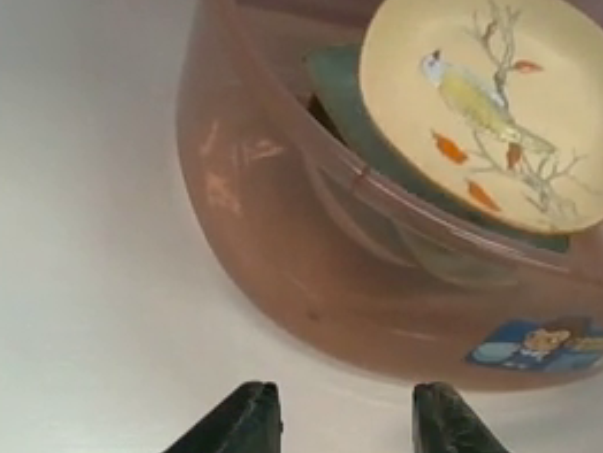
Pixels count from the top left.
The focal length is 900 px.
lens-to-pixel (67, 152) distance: 57.5 cm
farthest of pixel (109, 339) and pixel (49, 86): pixel (49, 86)
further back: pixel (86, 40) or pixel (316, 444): pixel (86, 40)
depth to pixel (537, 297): 45.9 cm
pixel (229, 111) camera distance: 48.0 cm
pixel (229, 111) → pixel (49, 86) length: 18.2 cm
